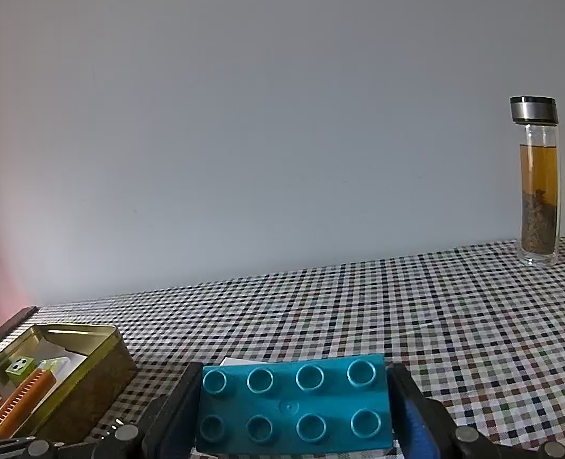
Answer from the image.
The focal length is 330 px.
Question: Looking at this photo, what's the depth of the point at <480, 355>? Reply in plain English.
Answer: I'd estimate 21.1 centimeters.

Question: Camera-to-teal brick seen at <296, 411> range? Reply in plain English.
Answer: 8.4 centimeters, roughly.

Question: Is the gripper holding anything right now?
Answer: Yes, it's holding a teal toy building brick between its dark fingers.

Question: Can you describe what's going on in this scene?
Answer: A robot gripper is at work over a table covered with a black and white checked cloth, in front of a plain grey wall. A gold-coloured open box with a few small items inside sits on the left, and a clear bottle of amber liquid with dark sediment stands on the right. A teal toy brick is in the foreground, between the gripper's fingers.

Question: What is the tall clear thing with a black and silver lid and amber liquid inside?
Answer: A glass bottle, perhaps of tea

